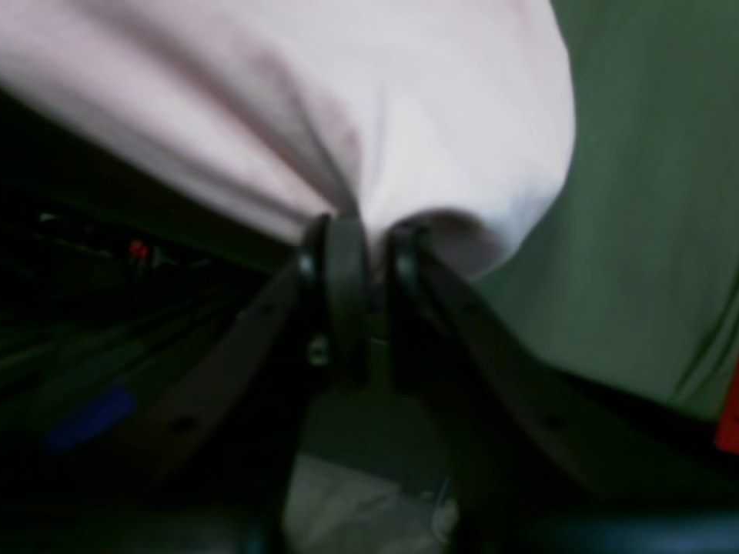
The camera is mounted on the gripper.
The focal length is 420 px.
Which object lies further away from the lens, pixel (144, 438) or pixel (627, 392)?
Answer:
Pixel (627, 392)
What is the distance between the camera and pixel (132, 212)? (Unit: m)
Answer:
Approximately 0.175 metres
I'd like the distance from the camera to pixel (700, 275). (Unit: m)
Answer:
Approximately 0.186 metres
